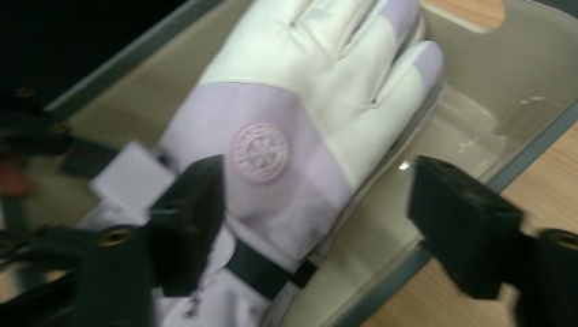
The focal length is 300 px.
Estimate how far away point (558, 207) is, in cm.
16.8
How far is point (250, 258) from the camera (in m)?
0.128
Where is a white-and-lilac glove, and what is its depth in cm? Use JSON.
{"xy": [304, 101], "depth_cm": 14.8}
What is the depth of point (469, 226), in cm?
7.0
